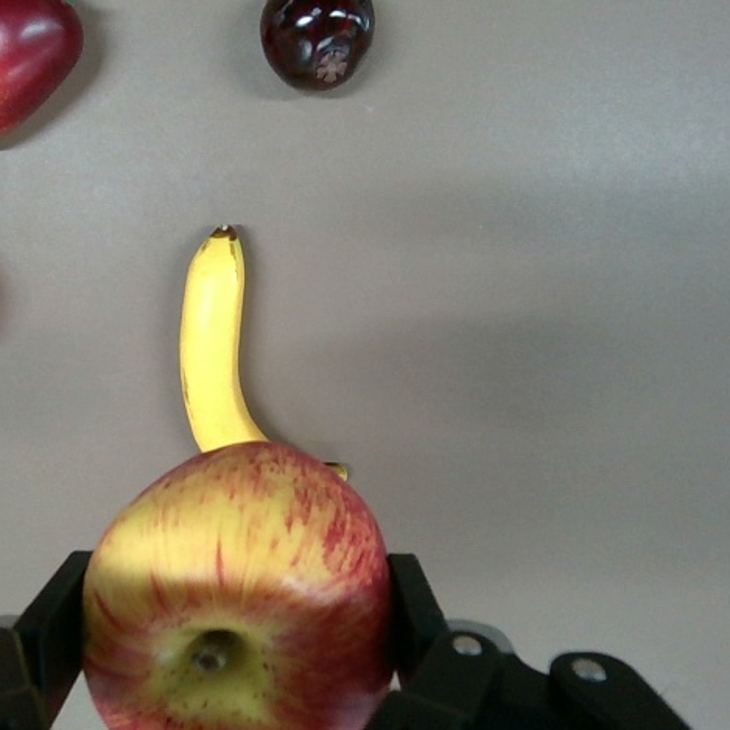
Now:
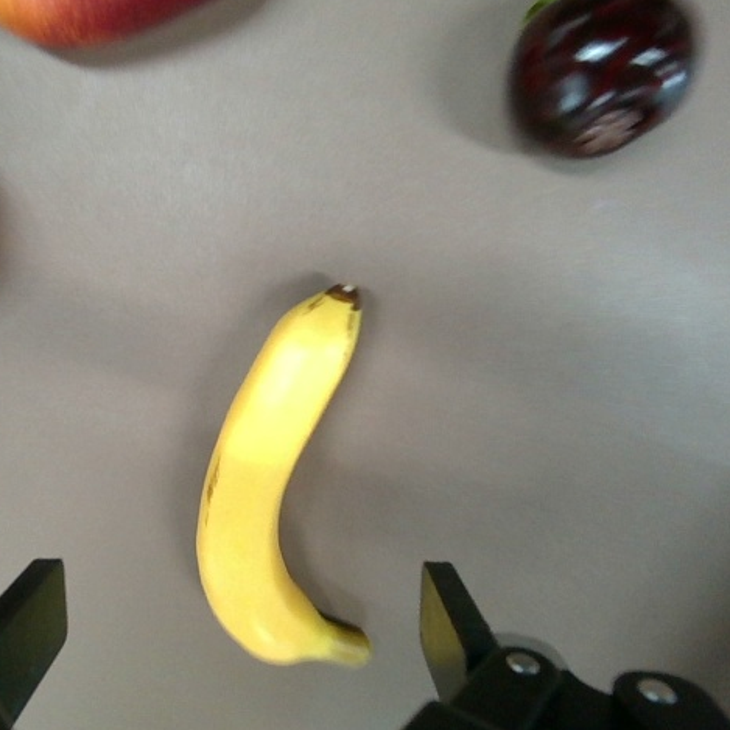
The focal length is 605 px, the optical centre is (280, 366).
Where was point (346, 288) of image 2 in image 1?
[223, 228]
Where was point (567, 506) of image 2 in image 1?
[441, 323]
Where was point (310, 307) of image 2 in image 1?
[203, 249]
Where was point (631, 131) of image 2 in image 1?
[345, 61]
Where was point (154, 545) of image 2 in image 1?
[174, 456]
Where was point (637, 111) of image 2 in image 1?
[342, 48]
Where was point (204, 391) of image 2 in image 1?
[165, 335]
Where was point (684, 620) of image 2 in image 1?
[557, 374]
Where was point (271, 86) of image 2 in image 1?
[127, 114]
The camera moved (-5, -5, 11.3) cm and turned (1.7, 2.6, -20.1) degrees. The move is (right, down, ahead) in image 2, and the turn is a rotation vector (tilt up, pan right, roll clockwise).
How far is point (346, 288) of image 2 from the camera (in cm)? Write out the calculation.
Same point in image 1: (223, 228)
Lens distortion: small
Corrected for the turn = (223, 228) rotated by (-1.7, -2.6, 20.1) degrees = (244, 230)
Parallax in x = 244 - 346 = -102 px
Pixels from centre = 244 - 280 = -36 px
Depth = (focal length * move right - pixels from centre * move ahead) / parallax = (605 * (-5) - (-36) * 11.3) / (-102) = (-3025 - (-406.8)) / (-102) = -2618.2 / (-102) = 25.7 cm
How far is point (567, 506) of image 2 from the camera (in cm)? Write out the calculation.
Same point in image 1: (441, 323)
Lens distortion: small
Corrected for the turn = (441, 323) rotated by (-1.7, -2.6, 20.1) degrees = (414, 394)
Parallax in x = 414 - 567 = -153 px
Pixels from centre = 414 - 280 = 134 px
Depth = (focal length * move right - pixels from centre * move ahead) / parallax = (605 * (-5) - 134 * 11.3) / (-153) = (-3025 - 1514.2) / (-153) = -4539.2 / (-153) = 29.7 cm
